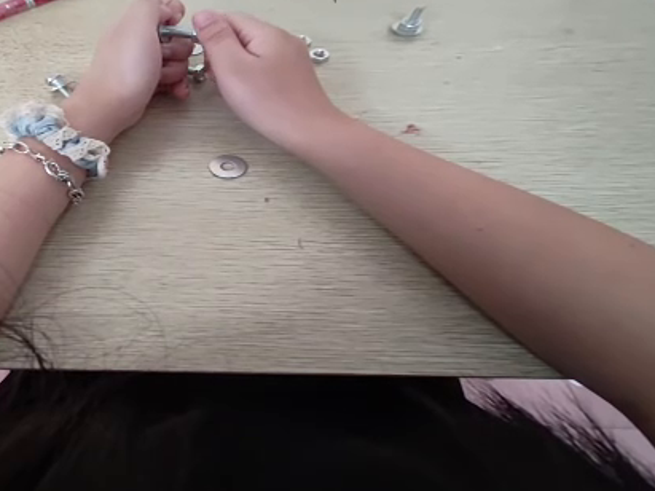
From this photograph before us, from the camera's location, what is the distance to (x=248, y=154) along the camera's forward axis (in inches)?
12.40

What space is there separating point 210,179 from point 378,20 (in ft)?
0.72

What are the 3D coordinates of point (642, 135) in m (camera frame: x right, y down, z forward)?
(0.183, -0.093, 0.390)

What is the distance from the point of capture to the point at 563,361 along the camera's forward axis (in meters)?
0.28

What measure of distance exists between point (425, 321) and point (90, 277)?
0.575 ft

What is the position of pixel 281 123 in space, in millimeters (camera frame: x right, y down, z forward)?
(-23, -88, 281)

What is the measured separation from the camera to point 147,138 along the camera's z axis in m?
0.30

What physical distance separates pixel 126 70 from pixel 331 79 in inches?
6.18

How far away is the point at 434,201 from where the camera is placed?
0.894ft

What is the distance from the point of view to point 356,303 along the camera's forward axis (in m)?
0.29

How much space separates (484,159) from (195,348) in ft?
0.75

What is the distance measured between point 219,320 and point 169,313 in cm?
2.6

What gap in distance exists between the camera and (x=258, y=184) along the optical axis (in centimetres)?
30.8

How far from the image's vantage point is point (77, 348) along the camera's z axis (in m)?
0.24

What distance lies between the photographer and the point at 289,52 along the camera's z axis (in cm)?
27.6

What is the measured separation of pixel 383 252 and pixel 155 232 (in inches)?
4.96

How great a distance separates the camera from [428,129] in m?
0.35

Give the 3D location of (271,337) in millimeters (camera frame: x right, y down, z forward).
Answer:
(-29, 61, 271)
